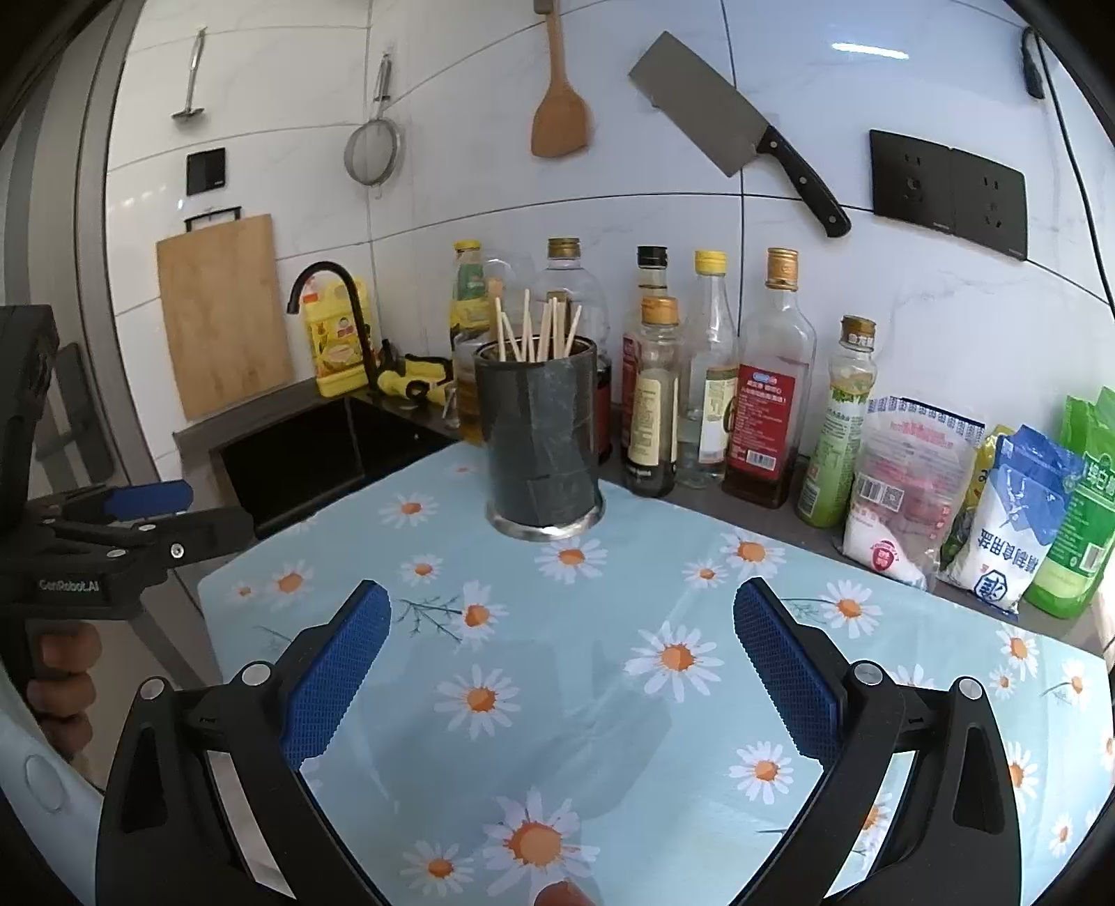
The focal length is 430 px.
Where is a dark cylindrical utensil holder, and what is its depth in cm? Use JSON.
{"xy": [536, 407], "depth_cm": 33.3}
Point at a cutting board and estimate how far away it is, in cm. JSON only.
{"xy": [218, 281], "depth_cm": 56.7}
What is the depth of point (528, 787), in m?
0.187
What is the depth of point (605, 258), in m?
0.486
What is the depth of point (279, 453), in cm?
72.2
